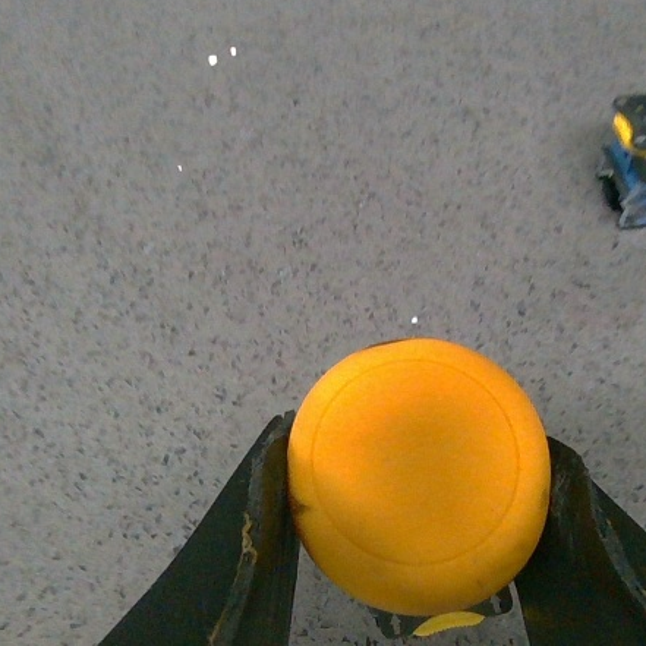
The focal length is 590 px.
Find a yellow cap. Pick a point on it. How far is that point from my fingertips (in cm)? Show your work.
Where the fingertips would meet: at (396, 409), depth ≈ 10.2 cm
Yellow cap: at (421, 456), depth ≈ 8.1 cm
Forward = object depth - fingertip depth = 8.1 - 10.2 = -2.1 cm
Right of the fingertips ≈ 0.1 cm
Down from the fingertips ≈ 0.3 cm
Straight-line distance = √(forward² + right² + down²) = √((-2.1)² + 0.1² + 0.3²) = 2.1 cm
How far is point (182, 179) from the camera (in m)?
0.252
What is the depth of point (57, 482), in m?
0.183
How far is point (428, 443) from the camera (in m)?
0.082
